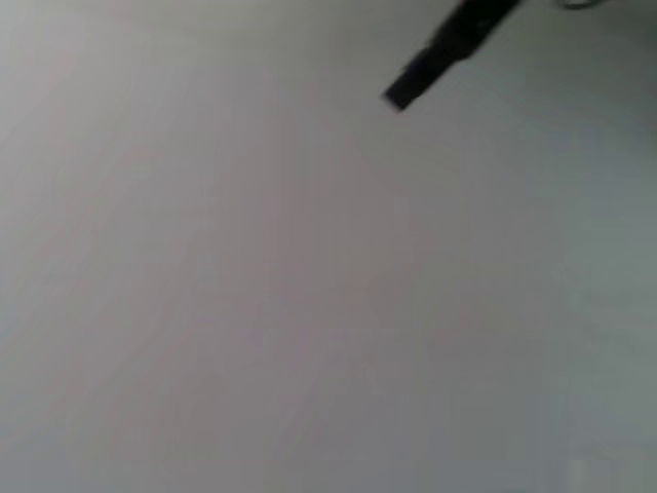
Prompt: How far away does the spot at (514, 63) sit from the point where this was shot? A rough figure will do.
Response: approximately 55 cm

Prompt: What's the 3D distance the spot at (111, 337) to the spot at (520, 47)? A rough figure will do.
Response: approximately 42 cm

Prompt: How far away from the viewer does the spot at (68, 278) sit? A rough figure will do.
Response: approximately 45 cm

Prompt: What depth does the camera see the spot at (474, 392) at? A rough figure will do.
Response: approximately 50 cm

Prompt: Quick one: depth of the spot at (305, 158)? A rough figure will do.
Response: approximately 51 cm

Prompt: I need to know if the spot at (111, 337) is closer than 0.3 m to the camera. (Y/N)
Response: N

